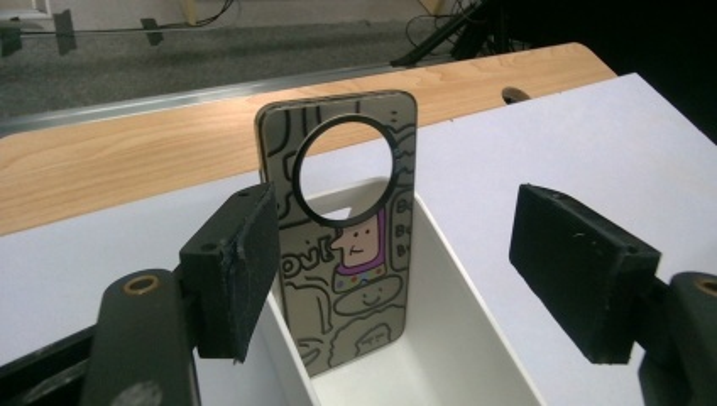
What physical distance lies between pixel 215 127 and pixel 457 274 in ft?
0.854

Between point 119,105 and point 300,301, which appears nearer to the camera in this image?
point 300,301

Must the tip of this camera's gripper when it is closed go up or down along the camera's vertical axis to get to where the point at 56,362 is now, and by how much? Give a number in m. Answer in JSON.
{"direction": "down", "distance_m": 0.023}

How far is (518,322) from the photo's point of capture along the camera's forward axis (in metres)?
0.294

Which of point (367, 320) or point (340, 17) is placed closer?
point (367, 320)

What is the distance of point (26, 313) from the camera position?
0.215 meters

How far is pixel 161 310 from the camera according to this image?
0.060 m

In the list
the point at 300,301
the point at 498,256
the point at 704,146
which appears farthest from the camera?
the point at 704,146

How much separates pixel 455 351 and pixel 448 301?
3.0 cm

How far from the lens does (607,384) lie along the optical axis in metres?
0.285

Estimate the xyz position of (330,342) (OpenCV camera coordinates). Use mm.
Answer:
(-17, 83, 219)

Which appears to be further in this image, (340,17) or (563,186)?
(340,17)

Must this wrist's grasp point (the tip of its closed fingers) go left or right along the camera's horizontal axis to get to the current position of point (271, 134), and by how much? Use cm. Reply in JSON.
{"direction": "left", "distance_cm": 4.6}

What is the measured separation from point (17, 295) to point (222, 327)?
0.235m

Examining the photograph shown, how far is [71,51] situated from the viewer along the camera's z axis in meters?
1.192

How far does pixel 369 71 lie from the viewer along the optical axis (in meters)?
1.503

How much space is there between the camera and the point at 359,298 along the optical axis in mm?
214

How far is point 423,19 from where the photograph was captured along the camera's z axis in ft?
5.995

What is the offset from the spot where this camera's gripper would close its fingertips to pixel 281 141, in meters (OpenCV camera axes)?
(-0.043, -0.028, 0.045)

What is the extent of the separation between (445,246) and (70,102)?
51.91 inches

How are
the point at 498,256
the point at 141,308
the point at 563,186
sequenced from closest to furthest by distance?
the point at 141,308, the point at 498,256, the point at 563,186

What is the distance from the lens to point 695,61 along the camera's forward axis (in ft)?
3.112

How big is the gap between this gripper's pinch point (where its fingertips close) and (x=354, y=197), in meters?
0.096

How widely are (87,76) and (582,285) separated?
1.472 meters

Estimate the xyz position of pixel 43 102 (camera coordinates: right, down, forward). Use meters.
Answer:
(-0.925, -0.296, 1.068)

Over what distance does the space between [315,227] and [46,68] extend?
141.2cm

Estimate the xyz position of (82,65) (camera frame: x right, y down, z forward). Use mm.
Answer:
(-892, -446, 1175)
